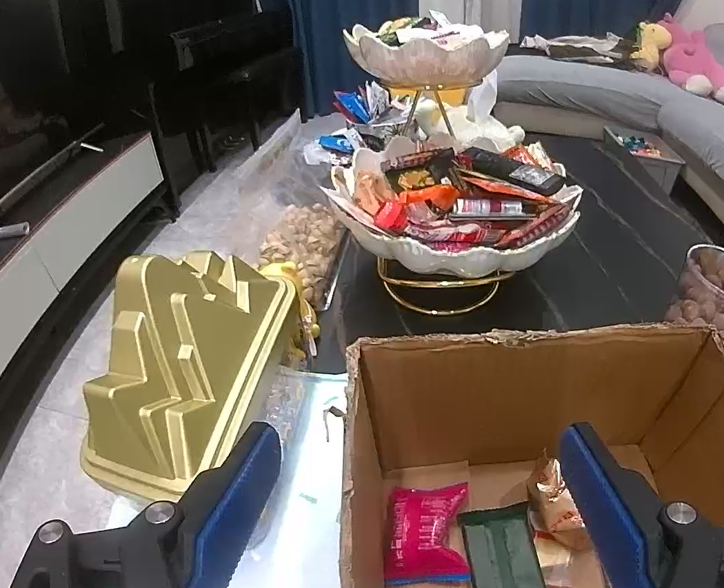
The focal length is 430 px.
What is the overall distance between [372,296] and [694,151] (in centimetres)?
140.8

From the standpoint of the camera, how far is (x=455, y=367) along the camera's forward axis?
0.229 m

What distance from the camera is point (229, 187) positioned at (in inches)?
70.32

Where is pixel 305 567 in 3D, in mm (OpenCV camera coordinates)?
(-48, 197, 262)

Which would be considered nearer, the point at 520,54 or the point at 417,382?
the point at 417,382

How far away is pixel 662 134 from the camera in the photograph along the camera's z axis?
135.4 cm

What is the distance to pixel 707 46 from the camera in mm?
1496

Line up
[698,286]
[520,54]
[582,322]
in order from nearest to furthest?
[698,286]
[582,322]
[520,54]

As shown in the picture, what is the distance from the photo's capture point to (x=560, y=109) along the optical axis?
4.953ft

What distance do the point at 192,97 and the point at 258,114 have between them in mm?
367

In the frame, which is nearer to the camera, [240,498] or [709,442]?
[240,498]

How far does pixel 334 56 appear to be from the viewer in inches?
86.93

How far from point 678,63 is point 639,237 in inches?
73.49

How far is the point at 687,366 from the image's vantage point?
0.726 feet

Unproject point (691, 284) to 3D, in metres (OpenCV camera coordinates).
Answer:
(0.265, -0.011, 0.267)

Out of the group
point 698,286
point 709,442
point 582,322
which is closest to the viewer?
point 709,442

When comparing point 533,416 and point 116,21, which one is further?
point 116,21

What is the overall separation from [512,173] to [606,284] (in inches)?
7.29

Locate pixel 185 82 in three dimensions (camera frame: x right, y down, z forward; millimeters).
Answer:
(-729, -842, 1447)

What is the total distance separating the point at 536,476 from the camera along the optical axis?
0.831ft

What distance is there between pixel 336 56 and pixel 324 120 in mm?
400

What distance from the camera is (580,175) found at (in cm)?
70.6

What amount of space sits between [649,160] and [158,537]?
173.2 cm
